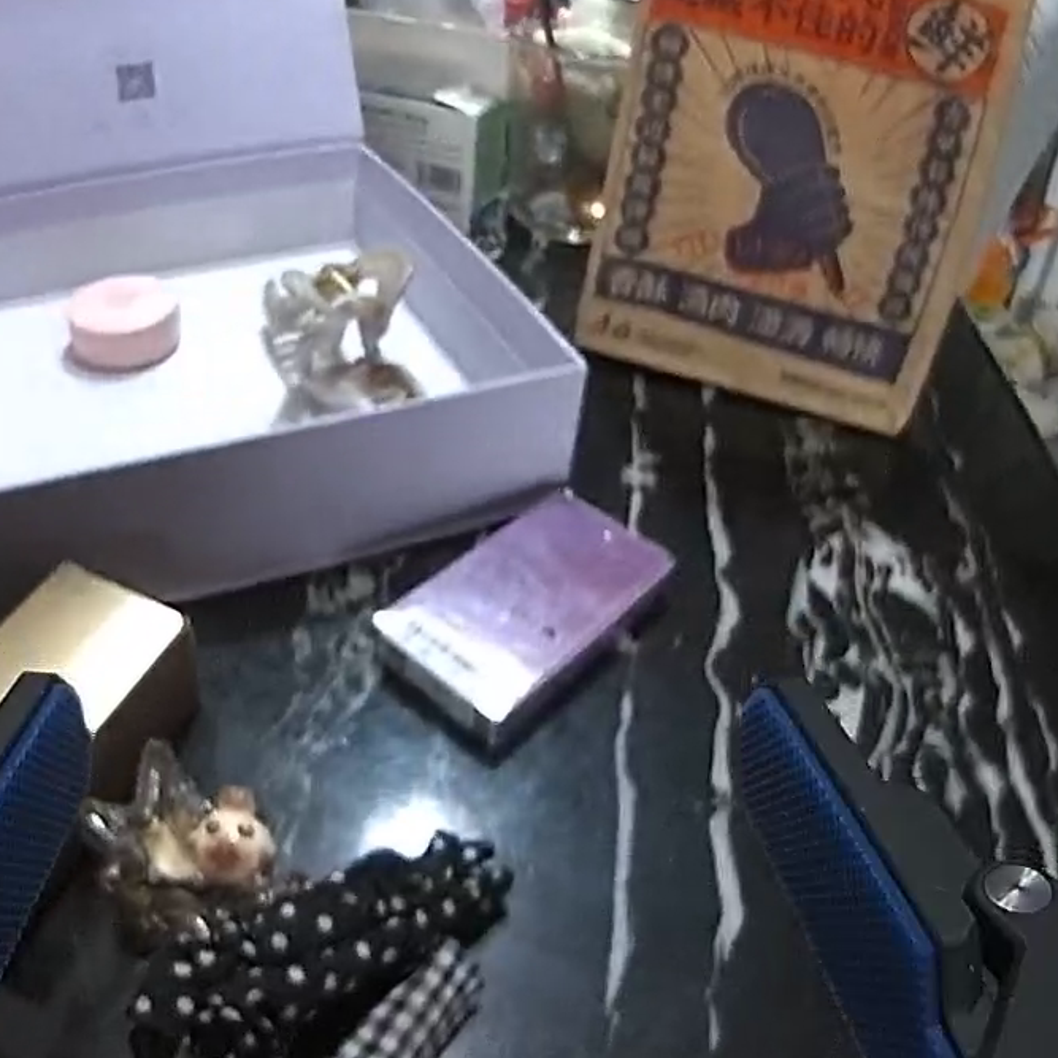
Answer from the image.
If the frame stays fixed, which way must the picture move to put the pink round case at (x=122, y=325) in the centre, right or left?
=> Right
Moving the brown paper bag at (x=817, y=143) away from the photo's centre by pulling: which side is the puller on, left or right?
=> Right
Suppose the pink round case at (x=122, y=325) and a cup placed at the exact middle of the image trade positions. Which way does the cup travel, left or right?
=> Left
